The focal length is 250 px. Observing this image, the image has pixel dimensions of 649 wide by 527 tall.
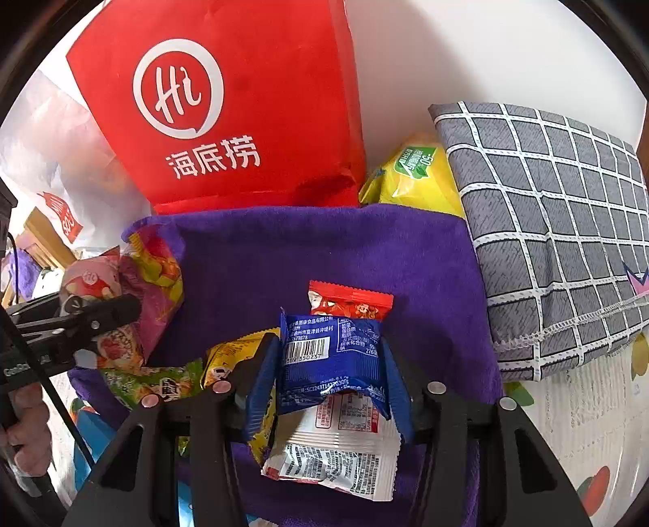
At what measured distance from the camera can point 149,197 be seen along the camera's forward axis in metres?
0.208

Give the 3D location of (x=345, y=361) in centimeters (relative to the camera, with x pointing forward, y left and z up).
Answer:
(9.4, -0.6, -3.4)

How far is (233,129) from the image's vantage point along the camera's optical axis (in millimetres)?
140

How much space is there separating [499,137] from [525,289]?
0.131m

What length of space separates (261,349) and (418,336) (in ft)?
0.317

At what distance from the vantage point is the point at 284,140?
14.6 cm

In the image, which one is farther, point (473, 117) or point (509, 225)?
point (473, 117)

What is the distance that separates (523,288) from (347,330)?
112 millimetres

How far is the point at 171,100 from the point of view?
115 millimetres

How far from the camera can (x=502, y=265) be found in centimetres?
12.8

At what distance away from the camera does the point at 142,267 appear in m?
0.148

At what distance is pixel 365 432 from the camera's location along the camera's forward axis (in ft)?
0.356

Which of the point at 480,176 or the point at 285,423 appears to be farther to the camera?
the point at 480,176

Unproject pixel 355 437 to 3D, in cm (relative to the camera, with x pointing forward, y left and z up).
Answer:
(10.7, -1.3, -8.2)

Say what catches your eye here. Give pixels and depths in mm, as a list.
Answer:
- white sachet (333,458): 103 mm
- small red candy (351,302): 154 mm
- blue packet (331,357): 98 mm
- purple towel (325,251): 196 mm

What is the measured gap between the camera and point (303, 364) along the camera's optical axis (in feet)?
0.321

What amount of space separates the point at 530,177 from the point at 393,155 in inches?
4.86

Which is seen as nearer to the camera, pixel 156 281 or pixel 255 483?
pixel 255 483
